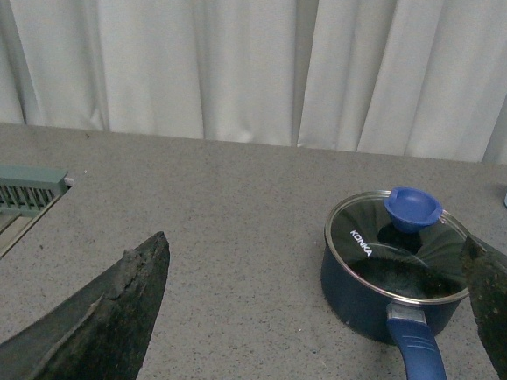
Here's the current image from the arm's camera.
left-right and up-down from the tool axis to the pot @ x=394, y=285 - right by 10 cm / down by 19 cm
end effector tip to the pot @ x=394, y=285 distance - 26 cm
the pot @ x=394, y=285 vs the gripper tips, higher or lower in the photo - lower
